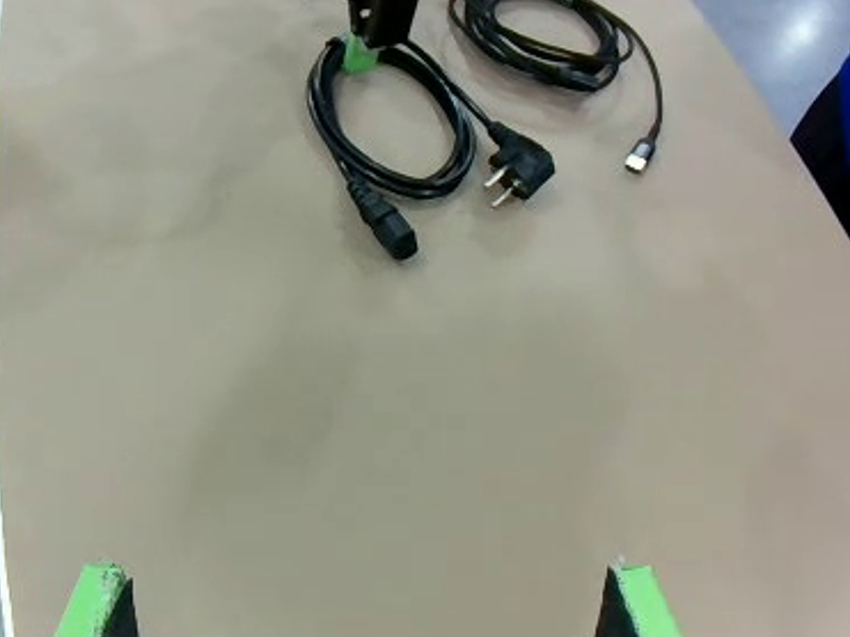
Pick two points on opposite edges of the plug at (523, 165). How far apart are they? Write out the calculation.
Actual span ~ 4.1 cm
Edges: (489, 164), (554, 167)
Span in pixels = sqrt((554 - 489)**2 + (167 - 164)**2) = 65 px
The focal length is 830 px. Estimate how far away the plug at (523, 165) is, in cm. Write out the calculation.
Distance from the camera = focal length * actual span / span in pixels = 830 * 4.1 / 65 = 52.4 cm
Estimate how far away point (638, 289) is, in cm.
49.5
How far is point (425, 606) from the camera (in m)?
0.394
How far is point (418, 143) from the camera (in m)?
0.534
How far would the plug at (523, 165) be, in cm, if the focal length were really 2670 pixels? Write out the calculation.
Distance from the camera = focal length * actual span / span in pixels = 2670 * 4.1 / 65 = 168.4 cm
